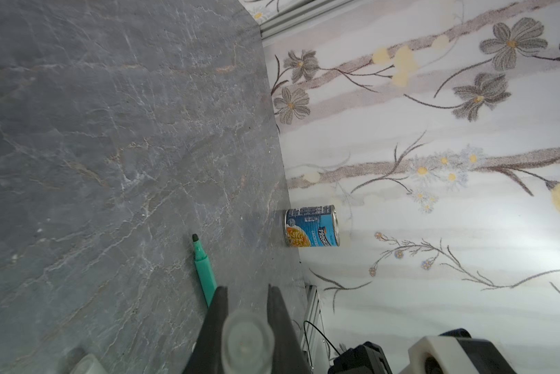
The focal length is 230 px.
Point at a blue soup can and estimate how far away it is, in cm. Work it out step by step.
Pixel: (309, 223)
Edge pixels: (283, 229), (337, 225)
Size in the image = √((337 − 283)² + (229 − 225)²) = 54 px
True size ≈ 11.5 cm
Depth = focal length × true size ÷ size in the image = 230 × 11.5 ÷ 54 = 49.0 cm
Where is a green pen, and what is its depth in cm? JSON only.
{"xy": [203, 266], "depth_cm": 24.4}
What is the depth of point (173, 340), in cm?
20.8
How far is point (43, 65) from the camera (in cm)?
14.9
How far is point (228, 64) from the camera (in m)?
0.399
